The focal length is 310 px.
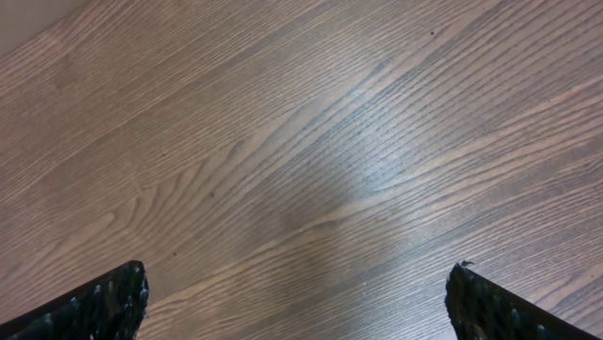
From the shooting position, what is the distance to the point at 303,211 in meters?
0.345

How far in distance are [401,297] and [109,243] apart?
0.349 metres

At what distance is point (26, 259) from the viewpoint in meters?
0.392

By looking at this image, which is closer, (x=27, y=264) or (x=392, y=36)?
(x=392, y=36)

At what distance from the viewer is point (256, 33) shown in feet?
1.184

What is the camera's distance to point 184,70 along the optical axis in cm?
37.2

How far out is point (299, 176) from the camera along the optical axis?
0.347 m

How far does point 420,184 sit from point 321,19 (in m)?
0.214

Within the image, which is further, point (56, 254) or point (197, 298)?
point (56, 254)

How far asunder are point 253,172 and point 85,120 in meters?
0.232

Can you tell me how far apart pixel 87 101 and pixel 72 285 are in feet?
0.759

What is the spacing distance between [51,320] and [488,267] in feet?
1.177

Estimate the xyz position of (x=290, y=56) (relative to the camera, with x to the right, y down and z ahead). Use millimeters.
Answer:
(-13, -129, 354)

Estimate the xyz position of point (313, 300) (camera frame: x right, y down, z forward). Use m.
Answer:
(0.013, 0.144, 0.340)

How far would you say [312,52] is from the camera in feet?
1.150

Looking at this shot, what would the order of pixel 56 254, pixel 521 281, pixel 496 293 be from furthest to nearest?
pixel 56 254 > pixel 521 281 > pixel 496 293

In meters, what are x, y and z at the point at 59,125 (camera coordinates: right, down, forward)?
(-0.311, -0.057, 0.393)

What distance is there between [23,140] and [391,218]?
0.474 m

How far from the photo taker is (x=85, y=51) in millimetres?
392

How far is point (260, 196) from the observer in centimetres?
35.2

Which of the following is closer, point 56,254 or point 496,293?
point 496,293

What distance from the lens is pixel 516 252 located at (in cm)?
31.3

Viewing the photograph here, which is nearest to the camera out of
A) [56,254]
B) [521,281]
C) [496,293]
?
[496,293]
